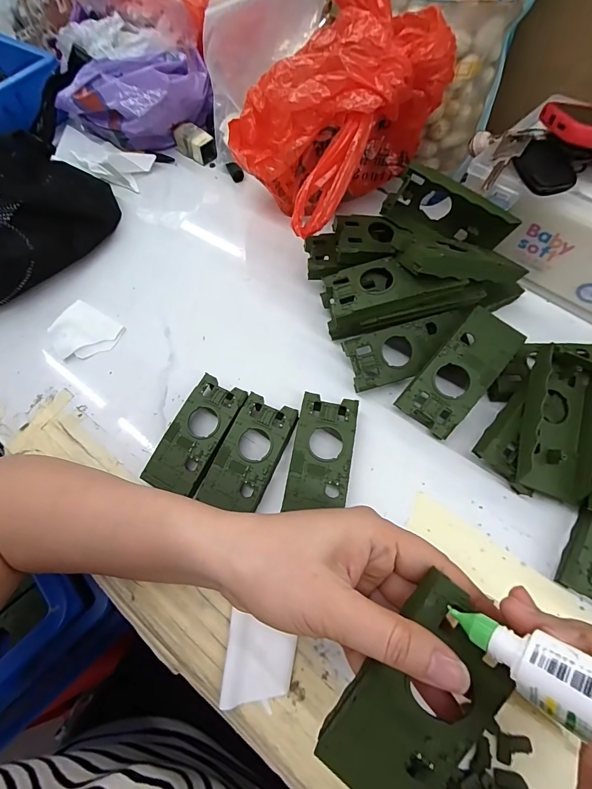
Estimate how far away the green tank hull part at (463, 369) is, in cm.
28.8
